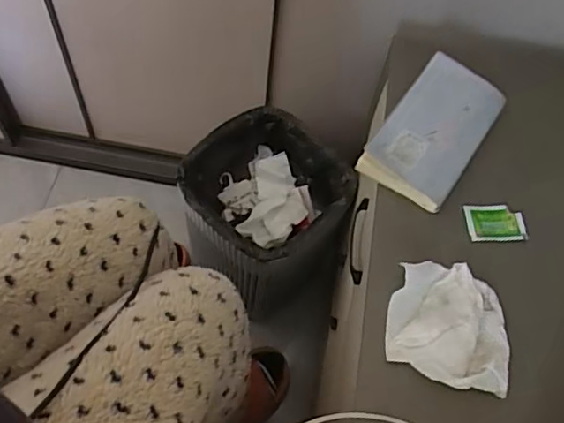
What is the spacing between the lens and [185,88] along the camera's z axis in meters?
1.159

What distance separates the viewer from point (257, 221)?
0.895m

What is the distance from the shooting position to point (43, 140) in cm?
116.3

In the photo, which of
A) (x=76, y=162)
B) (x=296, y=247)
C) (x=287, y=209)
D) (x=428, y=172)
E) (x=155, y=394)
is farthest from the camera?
(x=76, y=162)

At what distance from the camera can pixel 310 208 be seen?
944 millimetres

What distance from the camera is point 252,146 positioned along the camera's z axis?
3.083 feet

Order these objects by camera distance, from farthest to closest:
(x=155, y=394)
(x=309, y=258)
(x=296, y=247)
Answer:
(x=309, y=258), (x=296, y=247), (x=155, y=394)

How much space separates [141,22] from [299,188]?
394 mm

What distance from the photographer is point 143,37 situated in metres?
1.015

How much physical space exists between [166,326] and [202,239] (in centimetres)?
38.3

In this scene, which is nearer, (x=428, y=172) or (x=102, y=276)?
(x=102, y=276)

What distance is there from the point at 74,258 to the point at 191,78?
0.686m

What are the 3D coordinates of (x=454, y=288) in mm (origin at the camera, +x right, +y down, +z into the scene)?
(161, 72, 540)

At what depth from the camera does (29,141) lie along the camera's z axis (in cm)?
115.5

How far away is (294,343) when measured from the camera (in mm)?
1030

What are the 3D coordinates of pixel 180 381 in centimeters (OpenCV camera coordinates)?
(-8.3, 13.9, 46.9)

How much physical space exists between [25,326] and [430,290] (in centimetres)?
36.0

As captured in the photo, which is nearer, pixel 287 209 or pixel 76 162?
pixel 287 209

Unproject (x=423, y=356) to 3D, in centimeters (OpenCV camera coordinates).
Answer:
(12.1, 12.4, 49.6)

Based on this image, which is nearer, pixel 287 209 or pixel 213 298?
pixel 213 298

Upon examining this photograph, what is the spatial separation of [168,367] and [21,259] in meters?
0.158

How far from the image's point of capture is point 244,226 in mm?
895

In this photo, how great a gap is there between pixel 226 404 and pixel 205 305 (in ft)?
0.449
